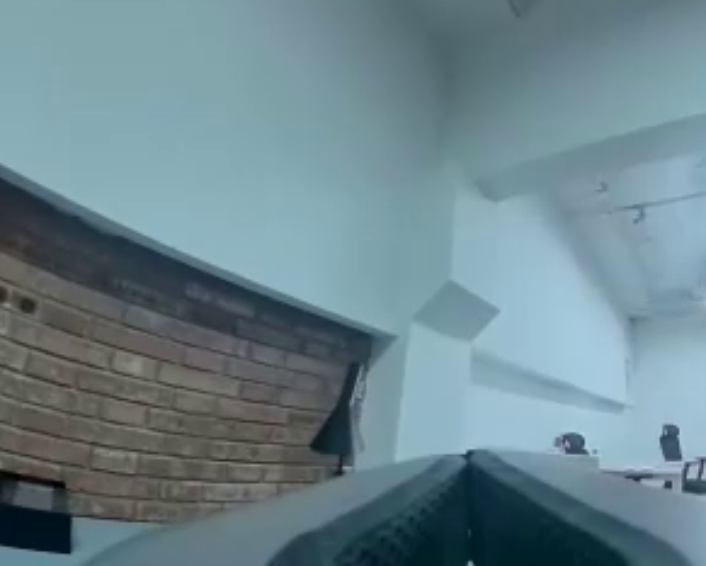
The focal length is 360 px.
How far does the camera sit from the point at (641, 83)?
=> From the viewpoint of this photo, the point at (641, 83) is 98.5 centimeters away.
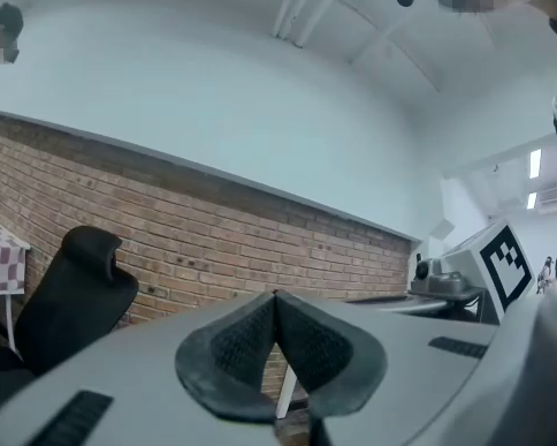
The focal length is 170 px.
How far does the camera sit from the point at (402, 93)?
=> From the viewpoint of this photo, the point at (402, 93) is 152.4 centimeters away.
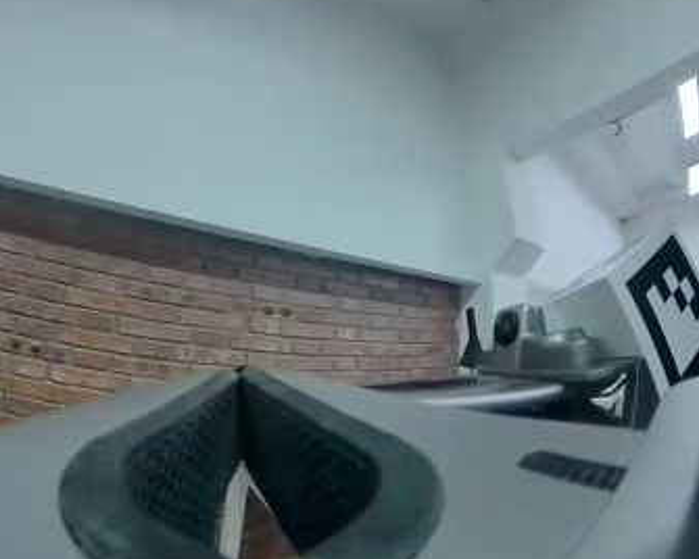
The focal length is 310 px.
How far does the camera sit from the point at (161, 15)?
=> From the viewpoint of this photo, the point at (161, 15) is 76.6 centimeters away.
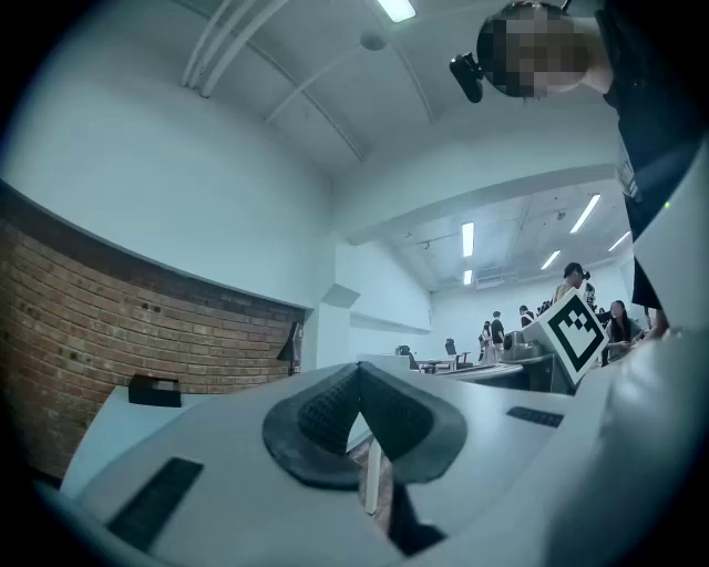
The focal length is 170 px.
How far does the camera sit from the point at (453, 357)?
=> From the viewpoint of this photo, the point at (453, 357) is 317.0 centimeters away.
